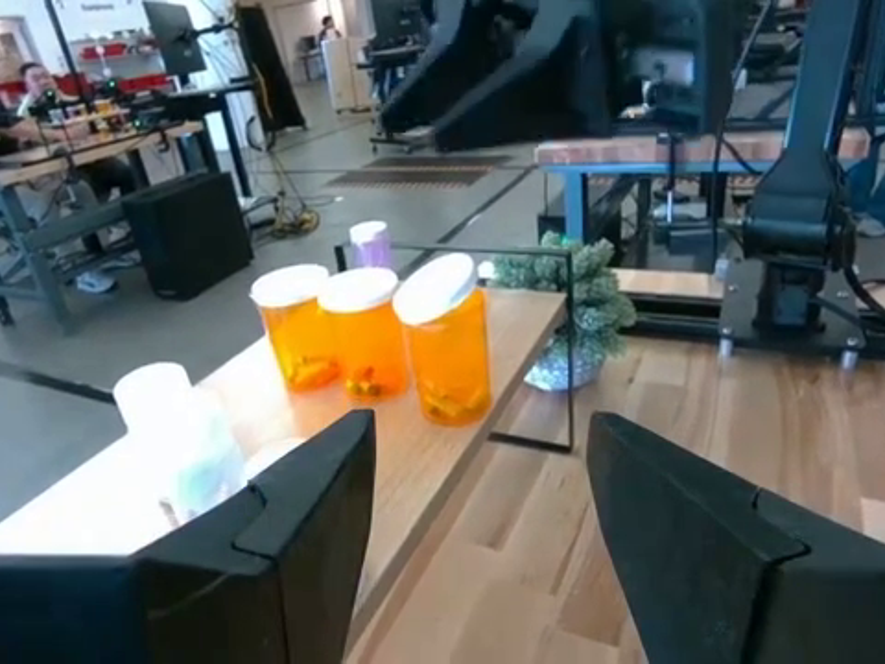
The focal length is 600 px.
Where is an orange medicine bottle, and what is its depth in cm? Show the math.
Pixel: (437, 297)
Opposite edges: (409, 351), (486, 331)
Size in pixels = √((486 - 409)² + (351 - 331)²) = 80 px
Actual size ≈ 4.0 cm
Depth = focal length · actual size / size in pixels = 600 · 4.0 / 80 = 30.0 cm
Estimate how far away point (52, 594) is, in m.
0.03
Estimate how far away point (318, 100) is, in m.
6.05
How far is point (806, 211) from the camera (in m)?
0.54
